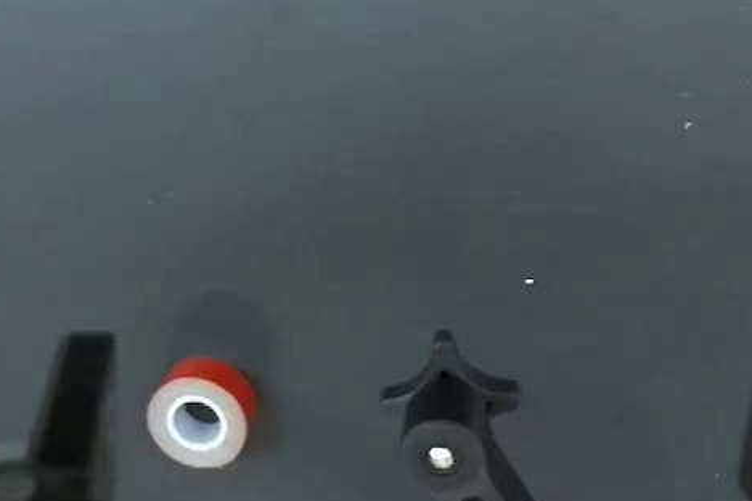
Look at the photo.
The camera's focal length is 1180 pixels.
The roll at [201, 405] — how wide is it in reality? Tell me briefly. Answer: The physical width of the roll at [201, 405] comes out to 5.1 cm.
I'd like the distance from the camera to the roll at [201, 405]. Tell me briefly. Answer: The roll at [201, 405] appears at a camera distance of 61.6 cm.
